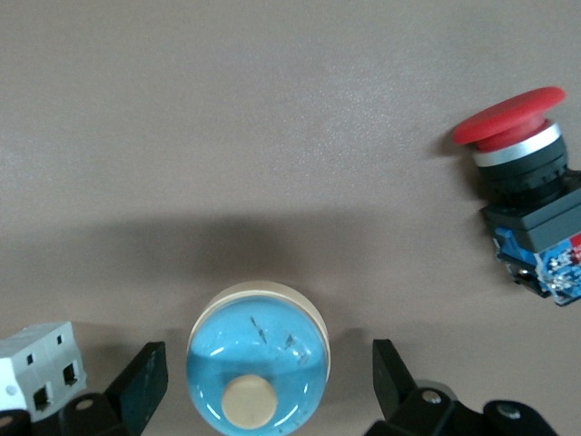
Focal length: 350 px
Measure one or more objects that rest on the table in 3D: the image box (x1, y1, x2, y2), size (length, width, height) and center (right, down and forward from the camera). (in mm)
- red emergency stop button: [453, 86, 566, 153], [34, 15, 33], [81, -36, 135] mm

